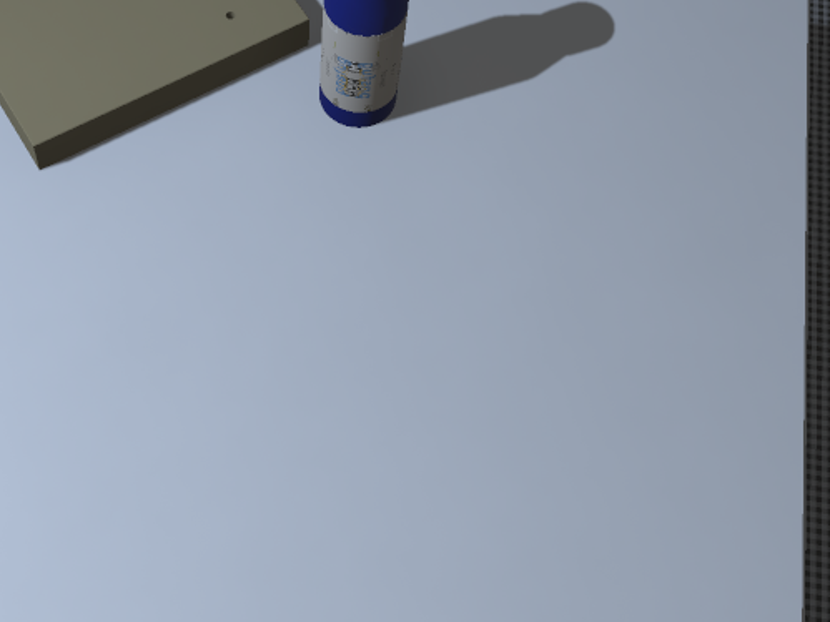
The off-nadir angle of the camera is 28 deg.
